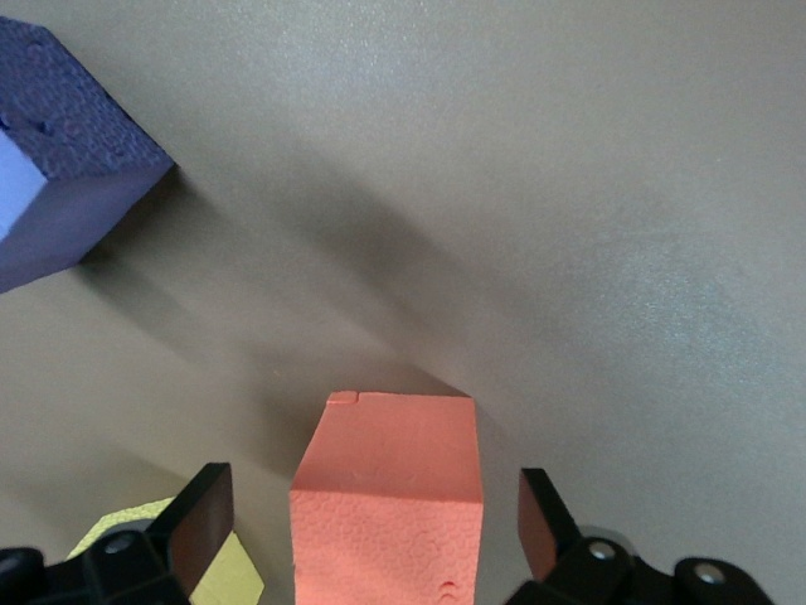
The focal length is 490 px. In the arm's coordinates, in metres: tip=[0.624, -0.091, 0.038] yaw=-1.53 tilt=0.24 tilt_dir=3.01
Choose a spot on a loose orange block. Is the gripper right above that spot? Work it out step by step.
Loose orange block: at (387, 498)
Spot straight below the gripper: (376, 492)
Offset right in the image: about 0.005 m
Offset up in the image: about 0.010 m
Image right, in the arm's axes = (cos(yaw), sin(yaw)) = (cos(-1.53), sin(-1.53)) = (0.041, -0.999)
Image up, in the arm's axes = (-sin(yaw), cos(yaw)) = (0.999, 0.041)
Move = offset right * image right + offset up * image up = 0.005 * (0.041, -0.999) + 0.010 * (0.999, 0.041) = (0.010, -0.005) m
New position = tip + move = (0.624, -0.091) + (0.010, -0.005) = (0.634, -0.096) m
Distance to move = sqrt(0.010^2 + (-0.005)^2) = 0.011 m
Lined up (within 0.02 m)? 0.011 < 0.02, so yes
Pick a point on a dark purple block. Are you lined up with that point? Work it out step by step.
Dark purple block: at (64, 188)
Spot straight below the gripper: (376, 492)
Offset right in the image: about -0.079 m
Offset up in the image: about 0.102 m
Image right, in the arm's axes = (cos(yaw), sin(yaw)) = (cos(-1.53), sin(-1.53)) = (0.041, -0.999)
Image up, in the arm's axes = (-sin(yaw), cos(yaw)) = (0.999, 0.041)
Move = offset right * image right + offset up * image up = -0.079 * (0.041, -0.999) + 0.102 * (0.999, 0.041) = (0.099, 0.083) m
New position = tip + move = (0.624, -0.091) + (0.099, 0.083) = (0.723, -0.008) m
Distance to move = sqrt(0.099^2 + 0.083^2) = 0.129 m
Lined up (within 0.02 m)? 0.129 >= 0.02, so no
